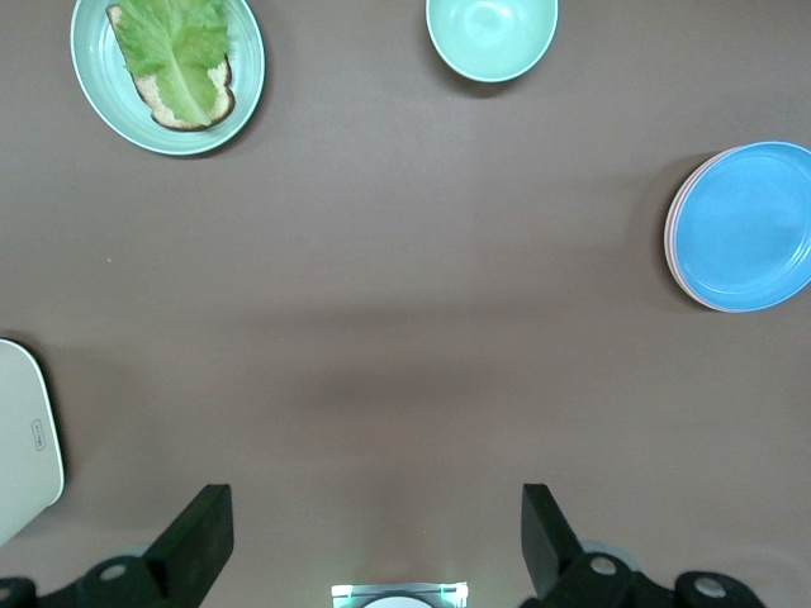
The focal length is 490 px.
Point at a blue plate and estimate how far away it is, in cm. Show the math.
Pixel: (741, 233)
Edges: (741, 147), (741, 310)
Apparent span = 310 - 147 = 163 px
Actual span ~ 19.6 cm
Depth = focal length * actual span / apparent span = 490 * 19.6 / 163 = 58.9 cm
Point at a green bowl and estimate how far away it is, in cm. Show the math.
Pixel: (491, 41)
Edges: (432, 41), (550, 41)
Apparent span = 550 - 432 = 118 px
Actual span ~ 12.3 cm
Depth = focal length * actual span / apparent span = 490 * 12.3 / 118 = 51.1 cm
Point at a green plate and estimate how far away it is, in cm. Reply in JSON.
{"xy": [105, 81], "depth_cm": 53.2}
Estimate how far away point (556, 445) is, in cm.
66.3
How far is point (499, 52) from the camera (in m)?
0.536
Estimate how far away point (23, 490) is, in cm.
56.2
